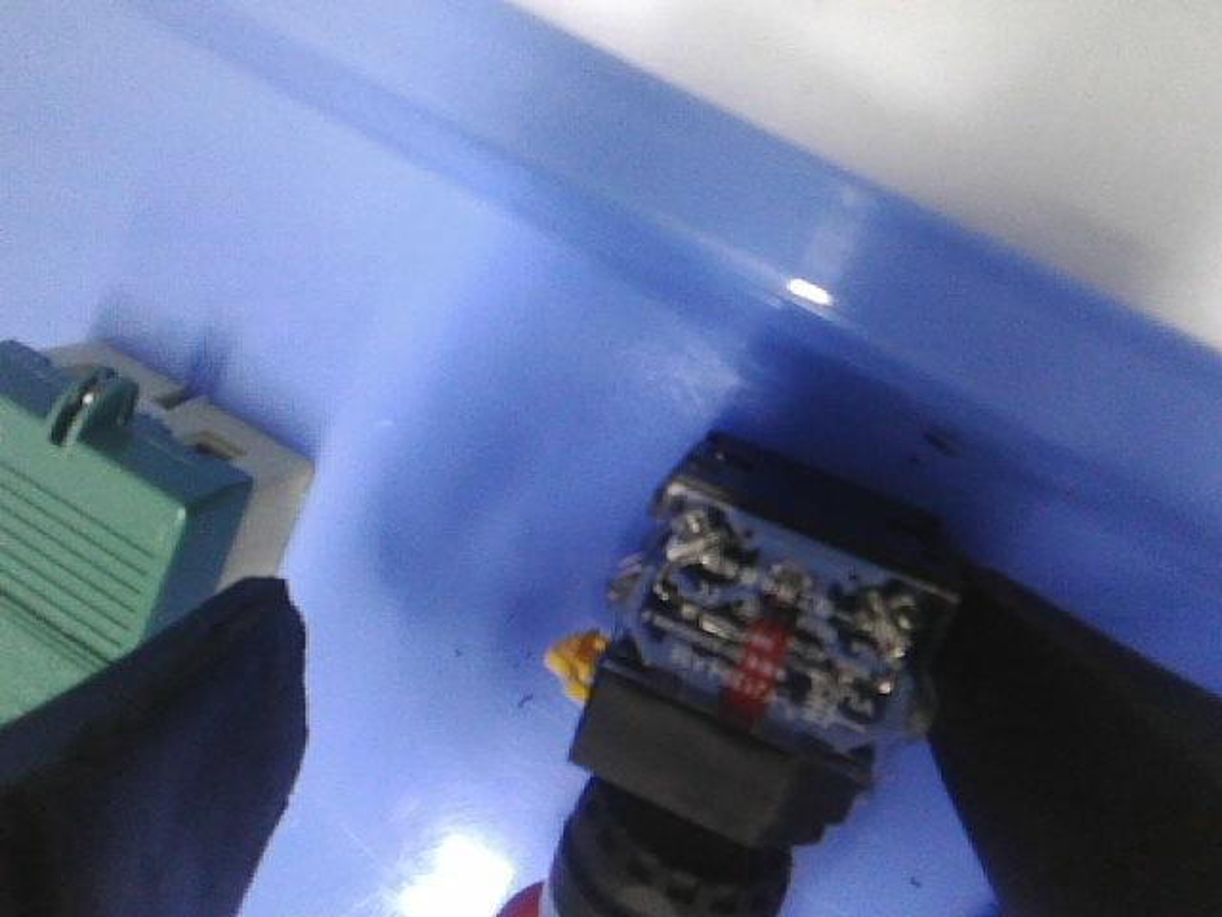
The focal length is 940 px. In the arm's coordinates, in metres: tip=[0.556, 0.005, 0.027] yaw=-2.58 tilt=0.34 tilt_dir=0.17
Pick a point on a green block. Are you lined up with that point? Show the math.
Green block: pixel (121, 520)
Spot straight below the gripper: (609, 688)
Error right in the image ≈ -0.051 m
Error up in the image ≈ 0.022 m
Image right, in the arm's axes = (cos(yaw), sin(yaw)) = (cos(-2.58), sin(-2.58)) = (-0.846, -0.533)
Image up, in the arm's axes = (-sin(yaw), cos(yaw)) = (0.533, -0.846)
Move = error right × image right + error up × image up = -0.051 × (-0.846, -0.533) + 0.022 × (0.533, -0.846) = (0.055, 0.009) m
Target = tip + move = (0.556, 0.005) + (0.055, 0.009) = (0.611, 0.014) m
Length of the move = √(0.055² + 0.009²) = 0.056 m
Lined up (within 0.02 m)? 0.056 ≥ 0.02, so no
